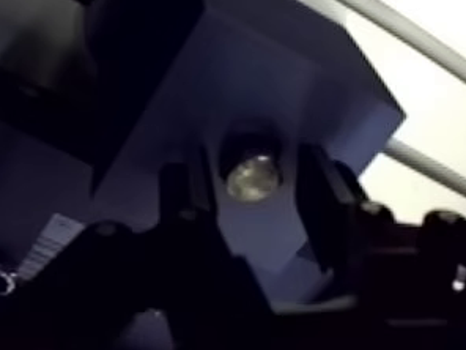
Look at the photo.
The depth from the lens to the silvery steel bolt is 18 cm.
